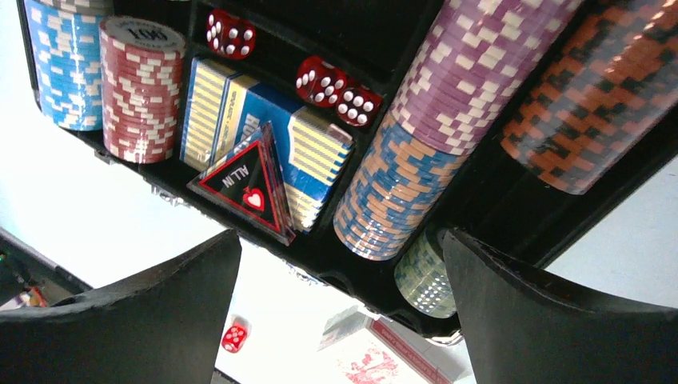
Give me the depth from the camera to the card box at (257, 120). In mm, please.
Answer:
Roughly 175 millimetres.
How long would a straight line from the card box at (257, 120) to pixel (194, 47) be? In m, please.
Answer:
Roughly 0.046 metres.
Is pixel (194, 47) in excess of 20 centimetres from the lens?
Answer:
No.
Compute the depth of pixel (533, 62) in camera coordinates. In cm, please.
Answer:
Roughly 11.4 centimetres.
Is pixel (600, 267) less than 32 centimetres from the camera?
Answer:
Yes.
